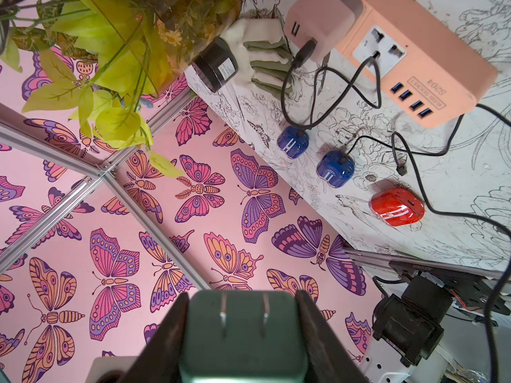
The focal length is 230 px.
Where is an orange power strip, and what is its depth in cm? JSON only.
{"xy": [417, 65], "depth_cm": 17.8}
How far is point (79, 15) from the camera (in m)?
0.24
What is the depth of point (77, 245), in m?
0.73
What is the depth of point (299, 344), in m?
0.07
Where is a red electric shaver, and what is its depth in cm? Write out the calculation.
Position in the image: (397, 207)
Edge pixels: (385, 221), (411, 192)
Apparent size = √((411 - 385)² + (221 - 192)²) = 39 px
Physical size ≈ 5.6 cm
Depth = focal length · physical size / apparent size = 230 · 5.6 / 39 = 33.0 cm
